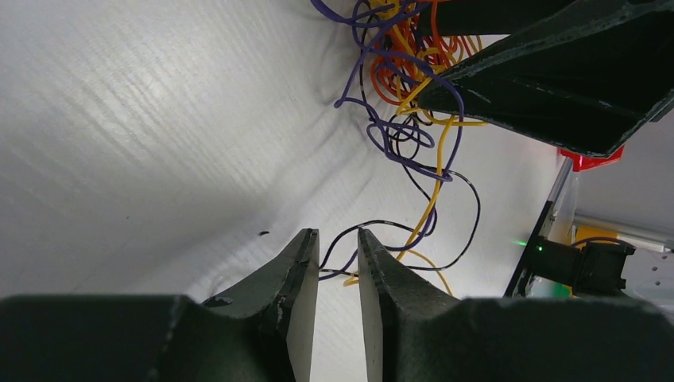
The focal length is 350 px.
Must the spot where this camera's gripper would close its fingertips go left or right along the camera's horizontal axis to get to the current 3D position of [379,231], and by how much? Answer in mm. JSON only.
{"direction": "right", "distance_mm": 27}

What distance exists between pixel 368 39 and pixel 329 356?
19.5 centimetres

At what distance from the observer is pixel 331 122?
18.4 centimetres

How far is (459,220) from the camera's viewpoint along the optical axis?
0.328m

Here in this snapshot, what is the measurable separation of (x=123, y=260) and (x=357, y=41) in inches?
5.87

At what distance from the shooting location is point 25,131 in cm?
9.8

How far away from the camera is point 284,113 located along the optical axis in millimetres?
162

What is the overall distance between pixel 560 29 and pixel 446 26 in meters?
0.082

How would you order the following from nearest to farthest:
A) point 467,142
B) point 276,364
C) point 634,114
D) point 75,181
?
point 276,364, point 75,181, point 634,114, point 467,142

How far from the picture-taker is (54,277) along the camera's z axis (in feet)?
0.358

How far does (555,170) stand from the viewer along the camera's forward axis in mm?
592

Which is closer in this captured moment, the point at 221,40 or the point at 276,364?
the point at 276,364

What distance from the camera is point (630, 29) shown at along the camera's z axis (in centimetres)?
11.4

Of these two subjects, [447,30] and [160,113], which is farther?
[447,30]

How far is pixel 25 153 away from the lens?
99 mm

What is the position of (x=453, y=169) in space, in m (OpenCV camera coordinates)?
(0.097, -0.020, 0.298)

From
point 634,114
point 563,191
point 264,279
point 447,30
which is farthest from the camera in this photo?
point 563,191

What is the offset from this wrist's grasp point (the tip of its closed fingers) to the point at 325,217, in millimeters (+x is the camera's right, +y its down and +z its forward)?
(-8, -4, 45)

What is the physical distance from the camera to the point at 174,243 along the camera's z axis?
13.5cm

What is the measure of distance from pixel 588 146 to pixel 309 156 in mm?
126

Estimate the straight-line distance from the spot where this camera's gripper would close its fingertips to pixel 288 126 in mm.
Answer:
57

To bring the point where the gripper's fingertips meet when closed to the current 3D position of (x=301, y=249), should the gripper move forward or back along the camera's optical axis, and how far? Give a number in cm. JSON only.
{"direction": "back", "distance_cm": 3.6}

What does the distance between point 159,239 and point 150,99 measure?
52 mm

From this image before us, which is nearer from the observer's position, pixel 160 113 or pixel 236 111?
pixel 160 113

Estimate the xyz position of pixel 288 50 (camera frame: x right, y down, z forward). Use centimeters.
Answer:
(-2.4, -6.5, 15.7)

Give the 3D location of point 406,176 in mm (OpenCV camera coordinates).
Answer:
(47, -12, 248)
